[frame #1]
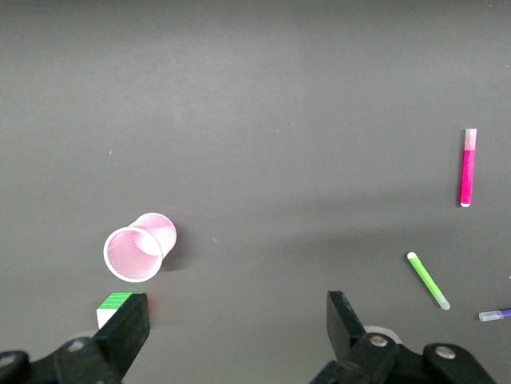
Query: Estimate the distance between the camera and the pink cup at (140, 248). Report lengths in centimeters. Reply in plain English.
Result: About 55.8 cm from the camera.
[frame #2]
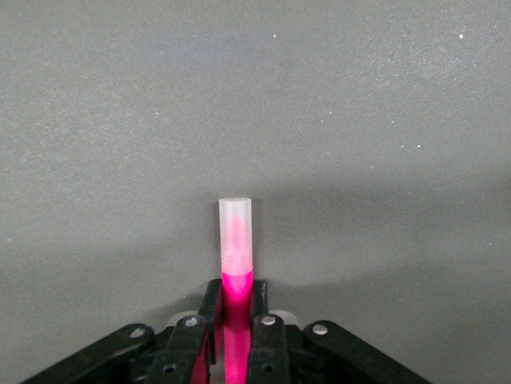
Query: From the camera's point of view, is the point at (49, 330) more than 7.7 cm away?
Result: yes
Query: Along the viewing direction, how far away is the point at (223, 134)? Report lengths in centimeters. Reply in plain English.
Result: 15.2 cm or so.
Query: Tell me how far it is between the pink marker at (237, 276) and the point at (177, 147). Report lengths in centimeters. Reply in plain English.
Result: I'd say 6.9 cm.
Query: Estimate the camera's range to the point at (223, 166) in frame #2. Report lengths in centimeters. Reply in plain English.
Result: I'd say 15.4 cm.
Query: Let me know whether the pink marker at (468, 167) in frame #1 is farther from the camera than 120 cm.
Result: no
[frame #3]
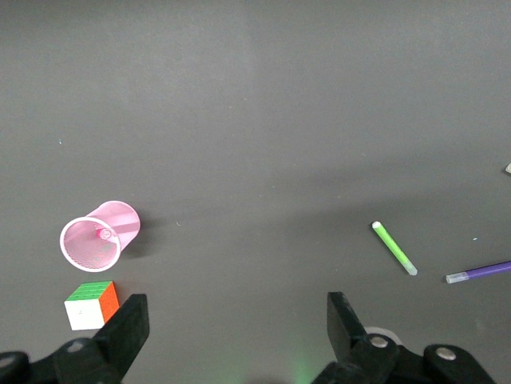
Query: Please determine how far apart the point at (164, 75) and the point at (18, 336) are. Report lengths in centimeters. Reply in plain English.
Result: 59.9 cm
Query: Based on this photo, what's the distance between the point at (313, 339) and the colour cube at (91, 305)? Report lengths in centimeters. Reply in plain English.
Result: The distance is about 42.7 cm.
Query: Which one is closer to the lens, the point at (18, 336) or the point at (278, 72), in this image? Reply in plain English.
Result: The point at (278, 72) is closer.
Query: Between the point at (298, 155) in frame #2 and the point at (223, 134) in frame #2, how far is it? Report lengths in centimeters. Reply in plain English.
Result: ~3.8 cm
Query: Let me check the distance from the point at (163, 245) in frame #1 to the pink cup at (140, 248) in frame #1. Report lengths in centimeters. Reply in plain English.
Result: ~8.3 cm
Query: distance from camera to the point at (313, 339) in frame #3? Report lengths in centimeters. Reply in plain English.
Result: 62.7 cm, roughly.
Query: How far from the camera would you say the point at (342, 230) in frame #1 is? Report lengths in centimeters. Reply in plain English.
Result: It's about 55.4 cm away.
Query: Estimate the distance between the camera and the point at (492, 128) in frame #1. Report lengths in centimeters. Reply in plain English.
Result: About 51.0 cm.
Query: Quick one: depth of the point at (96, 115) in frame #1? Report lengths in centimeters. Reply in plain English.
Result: Around 52.6 cm.
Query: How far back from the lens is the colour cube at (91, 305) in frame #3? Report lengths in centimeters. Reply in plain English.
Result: 54.1 cm, roughly.
